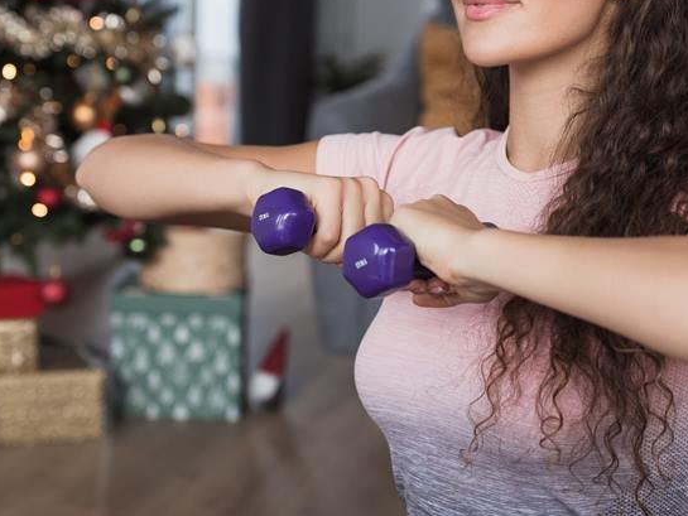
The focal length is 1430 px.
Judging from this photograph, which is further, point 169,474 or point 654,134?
point 169,474

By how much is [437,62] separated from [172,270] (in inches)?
38.8

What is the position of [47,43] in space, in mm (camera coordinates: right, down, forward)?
(-641, -463, 3045)

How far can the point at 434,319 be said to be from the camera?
118 centimetres

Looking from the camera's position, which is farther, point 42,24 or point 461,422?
point 42,24

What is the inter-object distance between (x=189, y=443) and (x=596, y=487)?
6.08 ft

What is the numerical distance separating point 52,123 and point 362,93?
0.77 metres

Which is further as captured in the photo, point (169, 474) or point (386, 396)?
point (169, 474)

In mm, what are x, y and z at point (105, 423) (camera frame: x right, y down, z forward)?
(-488, 338, 2928)

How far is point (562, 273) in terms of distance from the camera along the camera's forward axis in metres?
0.90

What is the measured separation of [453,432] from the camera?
113cm

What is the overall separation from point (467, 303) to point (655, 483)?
201 millimetres

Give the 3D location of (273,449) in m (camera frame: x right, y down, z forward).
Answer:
(-0.14, 0.38, 2.87)

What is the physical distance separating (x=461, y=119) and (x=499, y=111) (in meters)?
0.08

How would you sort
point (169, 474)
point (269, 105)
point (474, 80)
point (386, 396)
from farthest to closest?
point (269, 105), point (169, 474), point (474, 80), point (386, 396)

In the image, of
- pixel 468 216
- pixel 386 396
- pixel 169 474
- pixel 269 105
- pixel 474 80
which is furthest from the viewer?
pixel 269 105

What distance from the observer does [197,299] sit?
3020 millimetres

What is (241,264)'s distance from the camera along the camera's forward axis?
3.11 meters

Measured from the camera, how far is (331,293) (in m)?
3.19

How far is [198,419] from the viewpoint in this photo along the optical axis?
3055 millimetres

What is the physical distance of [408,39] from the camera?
6.55 meters

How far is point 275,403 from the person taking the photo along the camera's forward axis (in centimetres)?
314
